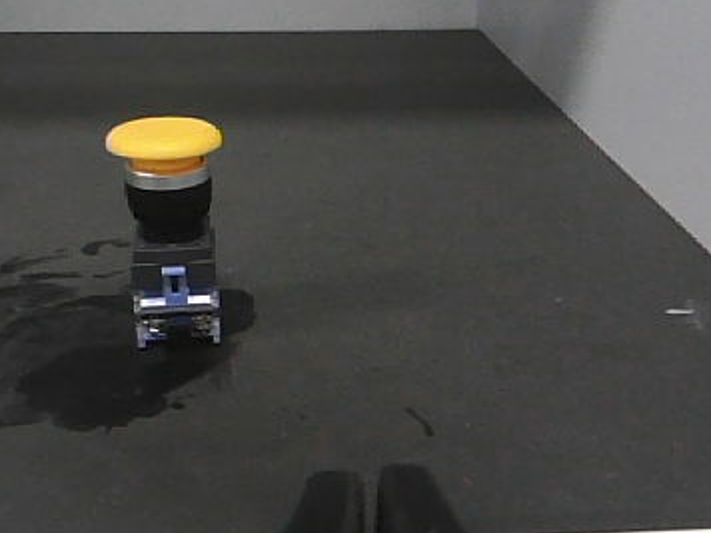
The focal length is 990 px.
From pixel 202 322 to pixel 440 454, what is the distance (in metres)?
0.105

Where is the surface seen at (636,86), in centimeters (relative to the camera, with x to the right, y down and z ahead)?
(14.7, -9.4, 52.1)

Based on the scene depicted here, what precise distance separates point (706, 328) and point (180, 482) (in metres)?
0.204

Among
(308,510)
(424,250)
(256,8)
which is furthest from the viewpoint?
(256,8)

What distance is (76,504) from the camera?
271mm

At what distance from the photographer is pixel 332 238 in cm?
45.4

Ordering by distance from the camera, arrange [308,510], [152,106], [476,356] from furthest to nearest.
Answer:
[152,106] → [476,356] → [308,510]

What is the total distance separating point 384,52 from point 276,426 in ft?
1.869

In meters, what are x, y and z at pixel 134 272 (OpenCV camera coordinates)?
(-0.076, 0.002, 0.343)

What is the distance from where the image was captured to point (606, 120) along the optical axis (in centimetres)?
56.8

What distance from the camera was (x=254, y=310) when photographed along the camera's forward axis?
0.384 metres

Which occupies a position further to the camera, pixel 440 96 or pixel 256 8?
pixel 256 8

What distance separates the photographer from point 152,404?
12.59 inches

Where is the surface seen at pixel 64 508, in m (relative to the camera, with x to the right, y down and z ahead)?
(-0.079, 0.066, 0.270)

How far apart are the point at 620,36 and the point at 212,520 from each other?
38.6 centimetres

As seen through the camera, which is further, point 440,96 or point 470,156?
point 440,96

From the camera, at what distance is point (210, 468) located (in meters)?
0.287

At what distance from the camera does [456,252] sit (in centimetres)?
43.6

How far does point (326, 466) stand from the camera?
0.947ft

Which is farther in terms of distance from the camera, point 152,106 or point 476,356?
point 152,106

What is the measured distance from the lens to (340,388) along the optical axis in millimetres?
329

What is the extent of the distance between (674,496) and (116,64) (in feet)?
2.017

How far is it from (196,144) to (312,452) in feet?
0.358
